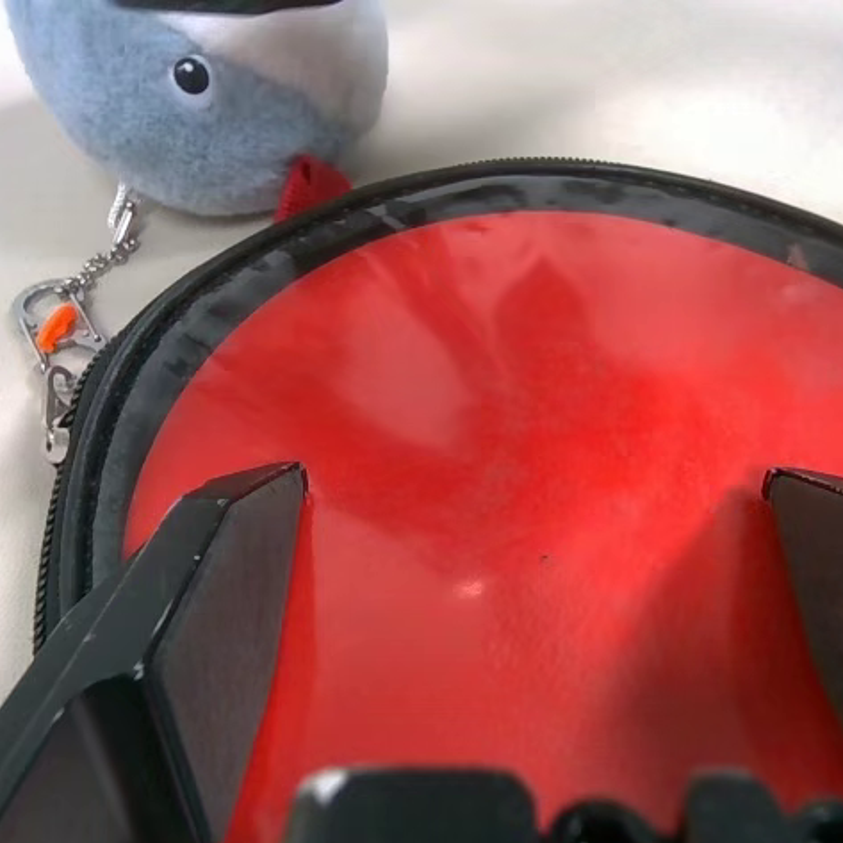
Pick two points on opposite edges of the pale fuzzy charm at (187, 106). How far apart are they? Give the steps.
True size ≈ 6.8 cm
Edge pixels: (50, 106), (378, 106)
Size in the image = 378 − 50 = 328 px
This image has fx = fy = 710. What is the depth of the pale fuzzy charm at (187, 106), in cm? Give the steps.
Distance = focal length × true size / size in the image = 710 × 6.8 / 328 = 14.7 cm
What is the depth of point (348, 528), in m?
0.106
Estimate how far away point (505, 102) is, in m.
0.203
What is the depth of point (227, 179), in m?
0.153
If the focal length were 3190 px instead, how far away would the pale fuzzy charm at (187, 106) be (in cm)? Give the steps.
Distance = focal length × true size / size in the image = 3190 × 6.8 / 328 = 66.1 cm
